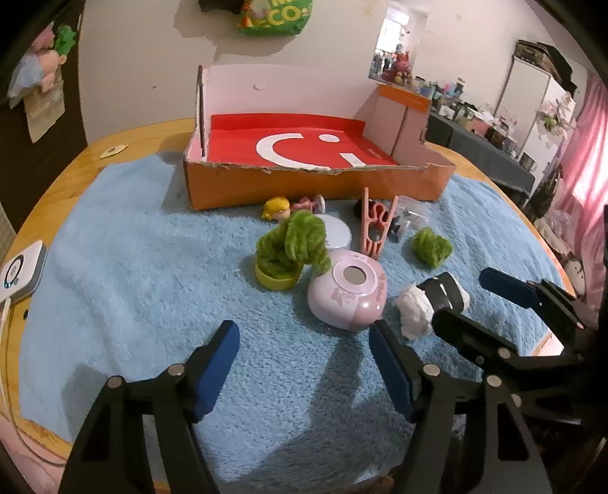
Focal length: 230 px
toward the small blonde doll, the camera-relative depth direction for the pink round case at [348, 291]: farther
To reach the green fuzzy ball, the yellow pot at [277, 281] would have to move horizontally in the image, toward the right.
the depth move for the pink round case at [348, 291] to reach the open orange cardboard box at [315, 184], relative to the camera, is farther
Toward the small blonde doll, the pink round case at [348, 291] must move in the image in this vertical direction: up.
